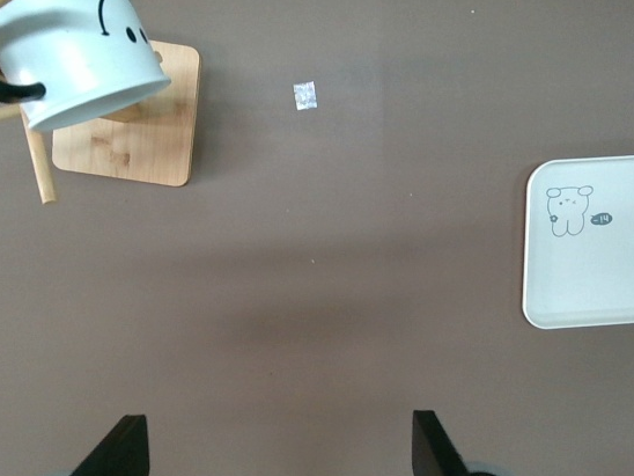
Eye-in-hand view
[request] how far away is point [520, 353] from the camera in this shot
(in mm) Spell it out.
[reply] Six hundred four millimetres
[request] Give me the depth of the cup seen at [71, 45]. (in mm) Spell it out.
[reply] Two hundred fifty-two millimetres
[request] what is distance of the tray seen at [609, 242] to the camera
(in mm) Spell it out.
[reply] Five hundred eighty-two millimetres
[request] Is distance camera to point [433, 21] smaller than 700 millimetres?
[reply] Yes
[request] How far do you reckon the tray seen at [609, 242] is from the cup seen at [71, 45]? (in mm) Spell it out.
[reply] Six hundred twenty-four millimetres
